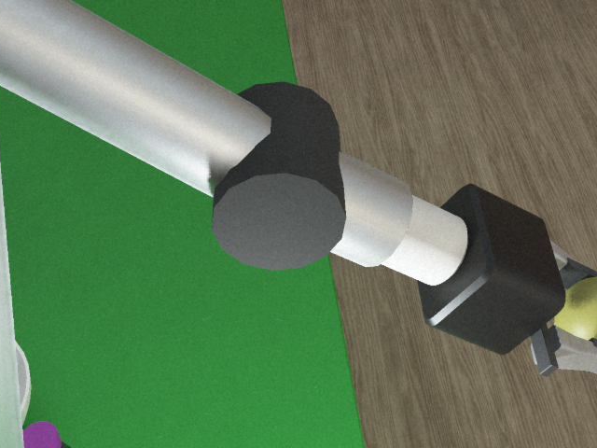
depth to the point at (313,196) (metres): 0.55
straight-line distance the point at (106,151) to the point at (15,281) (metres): 0.22
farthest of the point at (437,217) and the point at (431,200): point at (431,200)
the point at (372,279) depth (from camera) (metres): 2.36
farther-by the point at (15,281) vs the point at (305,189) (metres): 0.69
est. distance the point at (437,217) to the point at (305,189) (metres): 0.10
